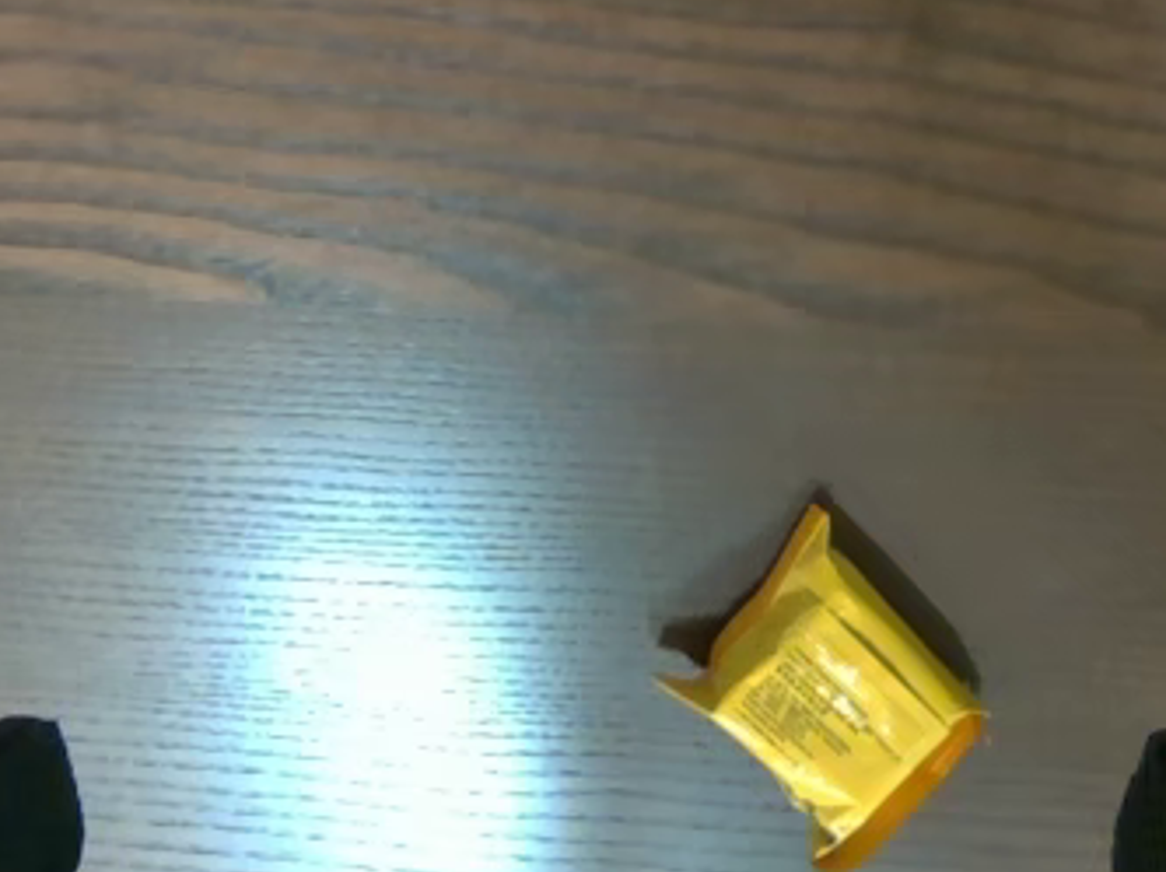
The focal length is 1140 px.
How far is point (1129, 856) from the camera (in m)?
0.09
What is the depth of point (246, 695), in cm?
29.9
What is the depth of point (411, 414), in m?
0.28
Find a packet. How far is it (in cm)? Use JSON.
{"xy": [828, 688], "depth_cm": 27.5}
